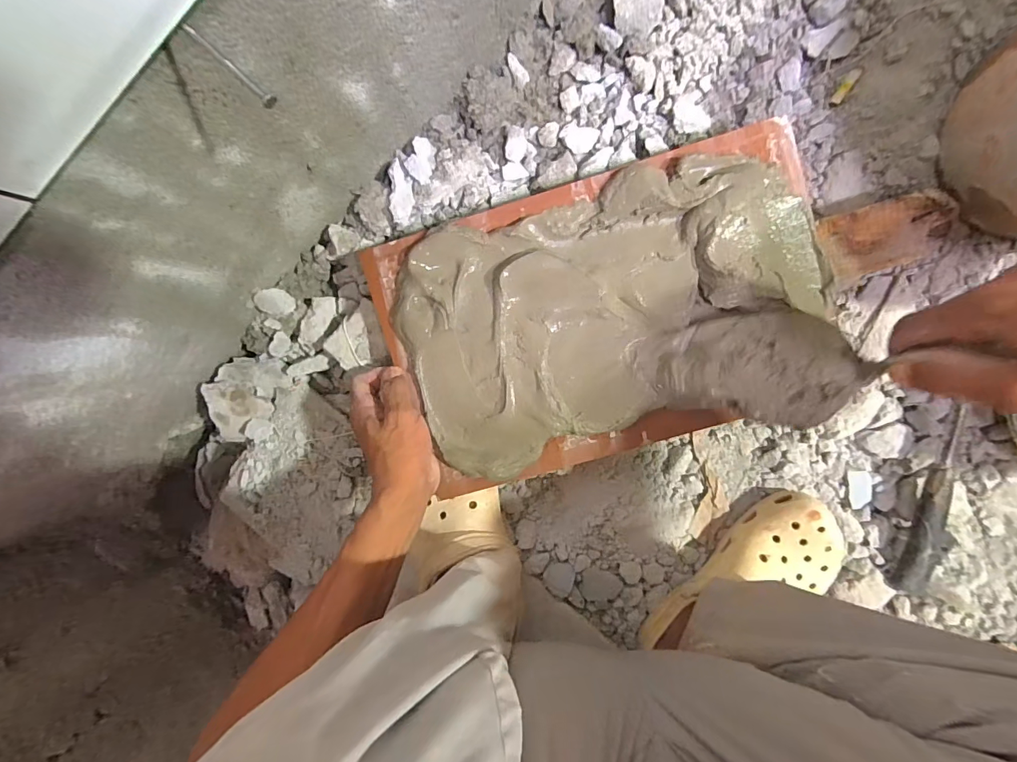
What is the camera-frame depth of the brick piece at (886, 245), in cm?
41.6
